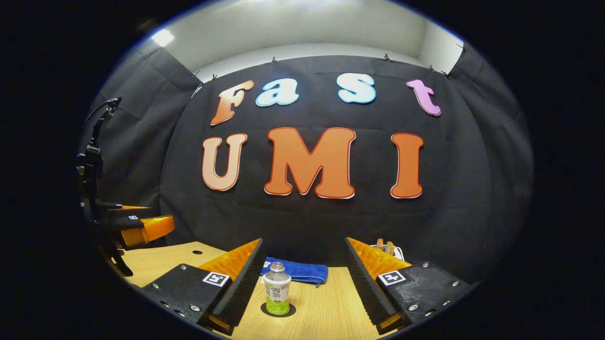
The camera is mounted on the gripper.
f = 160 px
Operator: What's the depth to the point at (416, 185)? In cm, please. Tell me briefly.
Robot: The camera is 44.7 centimetres from the point at (416, 185).
Operator: Q: distance between the point at (388, 74) and the point at (197, 262)? In cm, please. Tell me briefly.
Robot: Just about 130.9 centimetres.
Operator: What is the Euclidean distance between the point at (273, 90) and the point at (416, 185)? In cm, please. Tell me briefly.
Robot: Around 78.7 centimetres, point to point.
